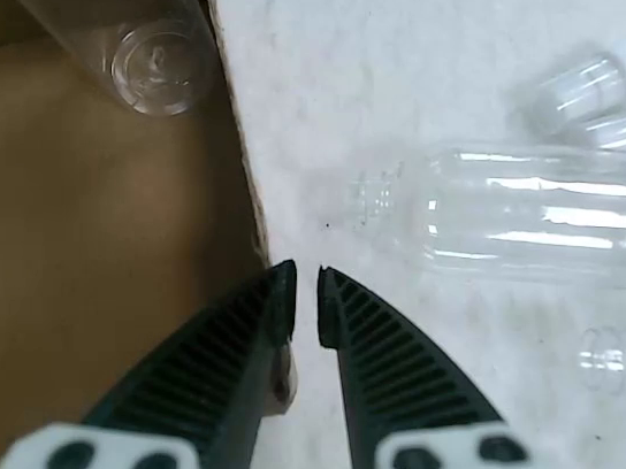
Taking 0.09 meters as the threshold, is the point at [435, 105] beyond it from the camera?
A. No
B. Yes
B.
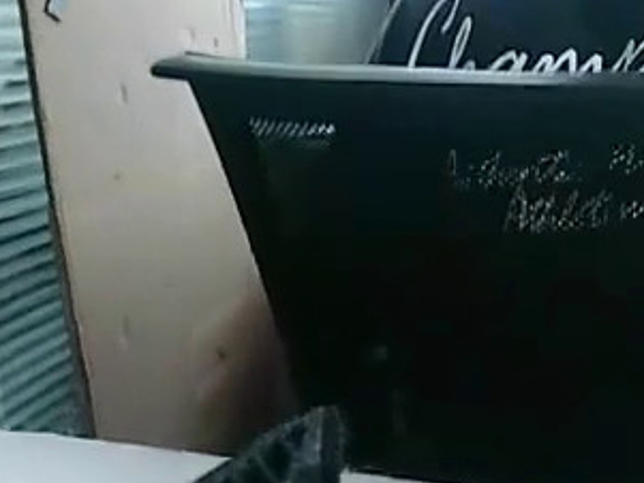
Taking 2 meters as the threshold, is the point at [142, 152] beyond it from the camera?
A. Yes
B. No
B.
